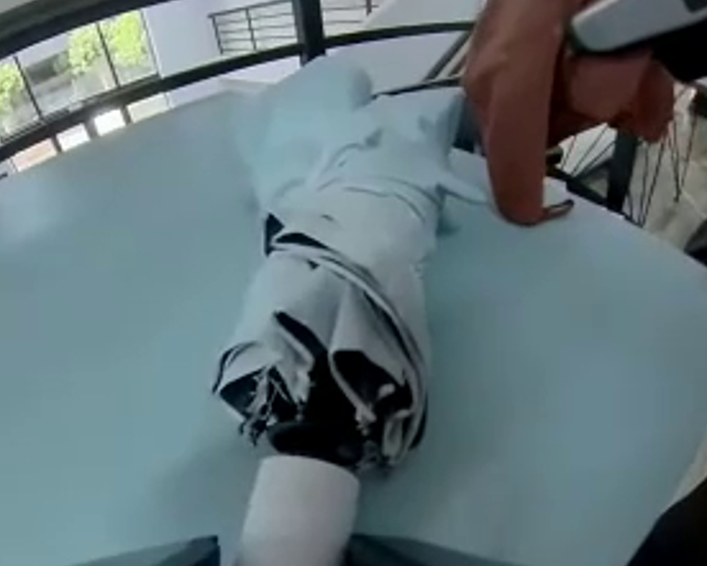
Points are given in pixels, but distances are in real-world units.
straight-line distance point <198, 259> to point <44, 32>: 68.5 centimeters
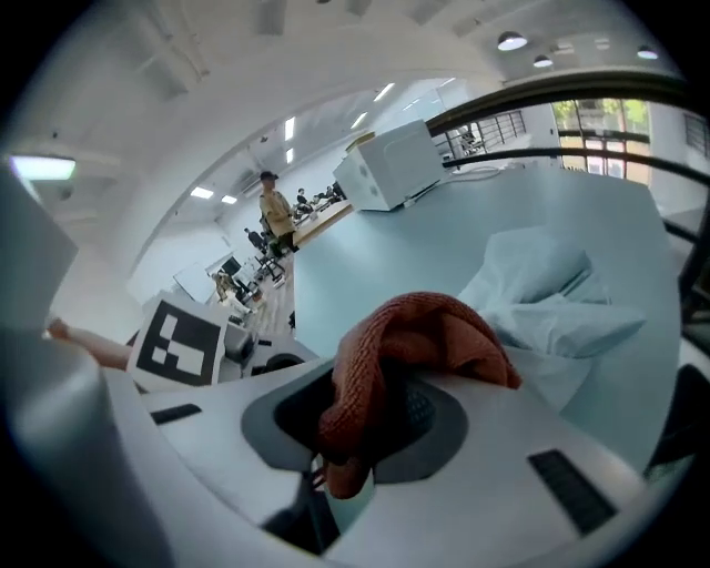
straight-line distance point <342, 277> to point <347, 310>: 11.8 centimeters
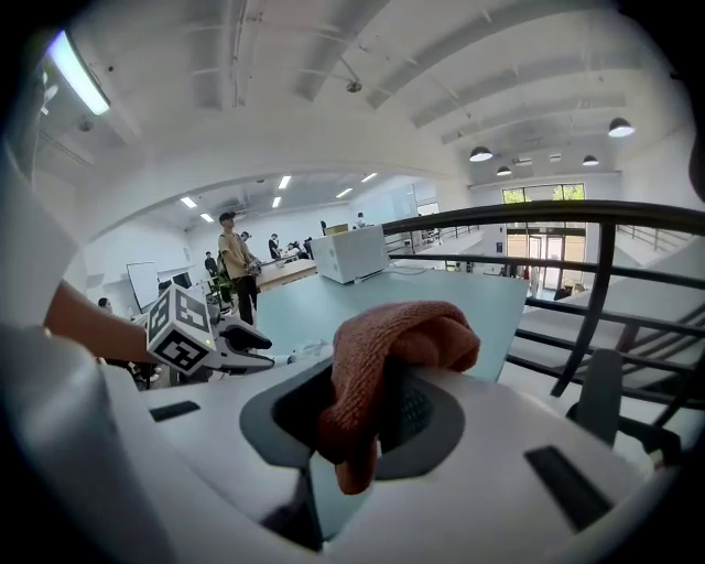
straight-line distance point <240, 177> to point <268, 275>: 159.9 centimeters
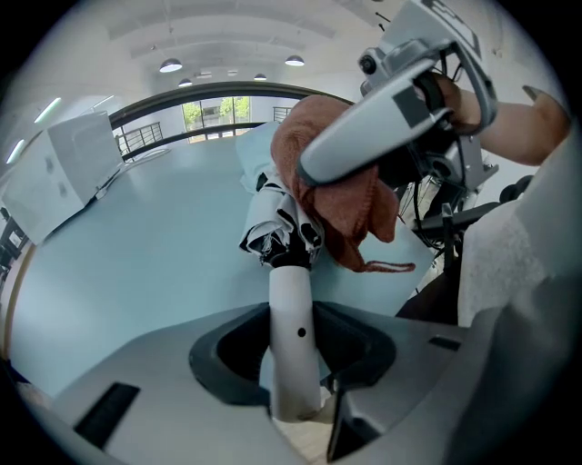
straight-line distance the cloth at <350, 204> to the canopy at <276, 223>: 5.0 centimeters
